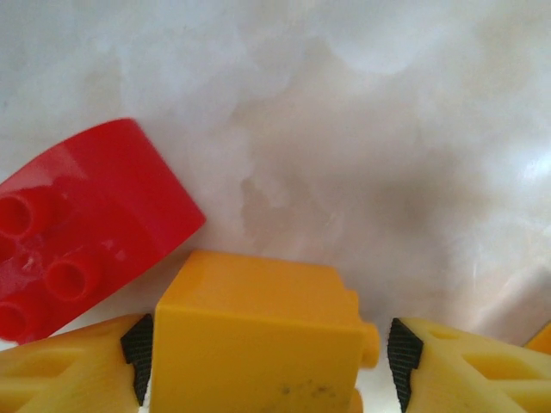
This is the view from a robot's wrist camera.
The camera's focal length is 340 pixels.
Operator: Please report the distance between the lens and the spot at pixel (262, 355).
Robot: 61 millimeters
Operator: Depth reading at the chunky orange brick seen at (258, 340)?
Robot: 60 millimeters
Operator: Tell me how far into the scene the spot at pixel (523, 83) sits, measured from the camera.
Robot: 82 millimeters
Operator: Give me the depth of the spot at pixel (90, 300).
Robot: 74 millimeters
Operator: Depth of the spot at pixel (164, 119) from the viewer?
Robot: 83 millimeters
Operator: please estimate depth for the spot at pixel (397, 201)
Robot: 88 millimeters
